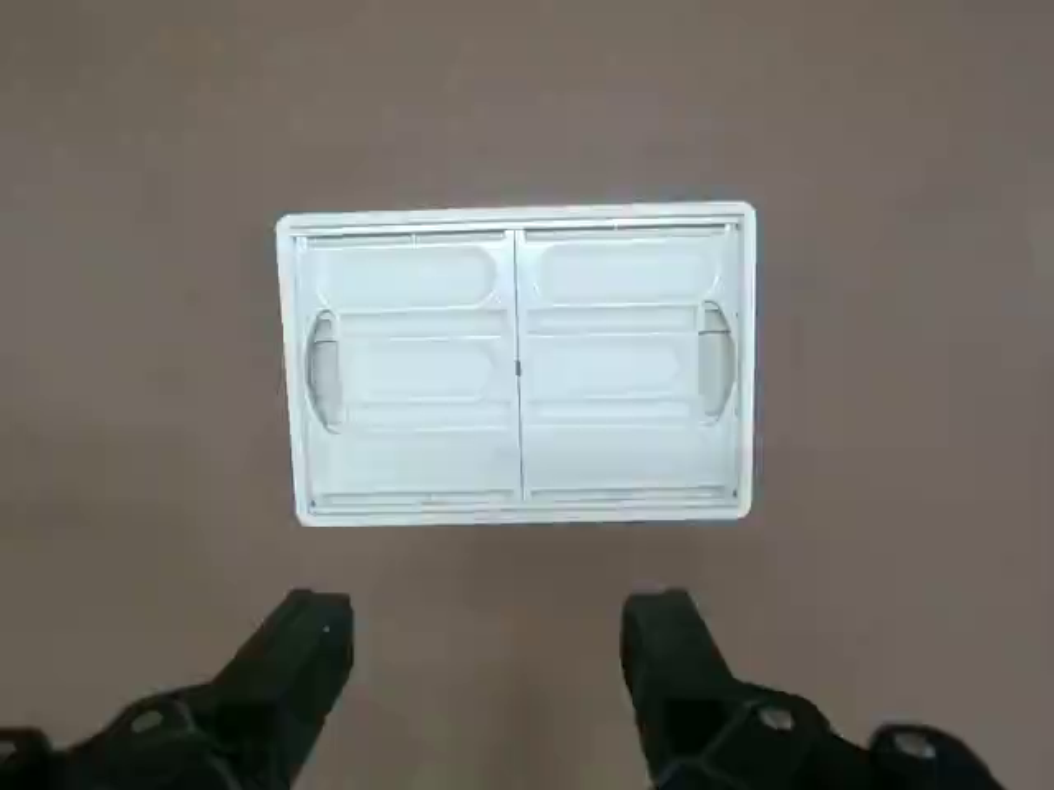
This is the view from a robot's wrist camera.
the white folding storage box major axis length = 420 mm.
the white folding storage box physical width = 278 mm.
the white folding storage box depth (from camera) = 577 mm.
